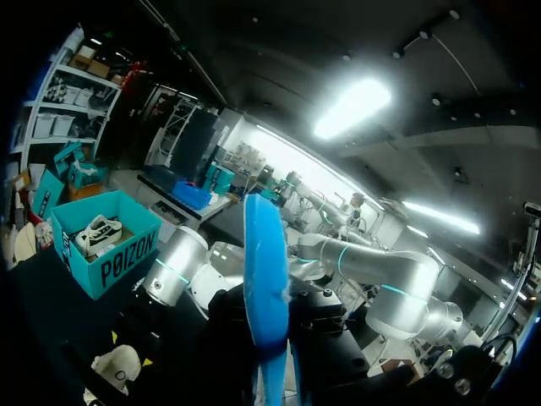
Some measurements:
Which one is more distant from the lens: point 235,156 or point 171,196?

point 235,156

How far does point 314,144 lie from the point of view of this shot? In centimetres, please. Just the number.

383

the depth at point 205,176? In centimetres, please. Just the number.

169

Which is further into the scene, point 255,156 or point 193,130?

point 255,156

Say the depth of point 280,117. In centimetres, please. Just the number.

376

